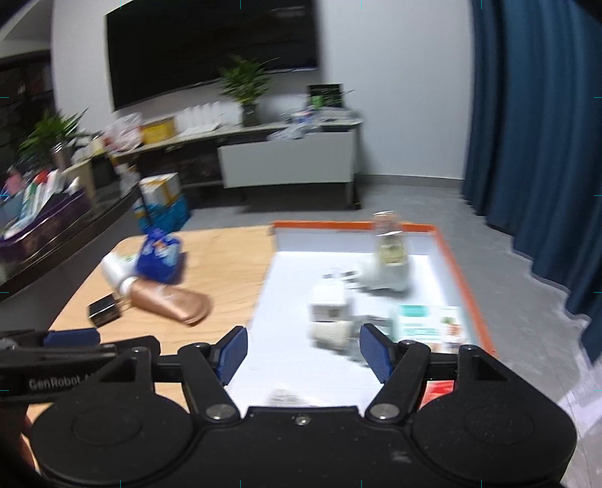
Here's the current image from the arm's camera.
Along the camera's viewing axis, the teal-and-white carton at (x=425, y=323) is 0.242 metres out.
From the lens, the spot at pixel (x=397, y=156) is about 1.614 metres away.
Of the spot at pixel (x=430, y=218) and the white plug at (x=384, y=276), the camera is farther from the spot at pixel (x=430, y=218).
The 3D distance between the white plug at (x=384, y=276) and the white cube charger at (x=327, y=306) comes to 0.073 metres.
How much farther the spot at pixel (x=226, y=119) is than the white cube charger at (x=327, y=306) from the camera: 1.230 metres.
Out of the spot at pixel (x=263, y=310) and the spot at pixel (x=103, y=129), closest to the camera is the spot at pixel (x=263, y=310).
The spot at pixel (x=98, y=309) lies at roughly 0.298 metres from the camera.
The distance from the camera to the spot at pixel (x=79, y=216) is 0.485 metres.
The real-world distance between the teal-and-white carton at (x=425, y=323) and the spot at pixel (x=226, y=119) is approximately 1.685 metres.
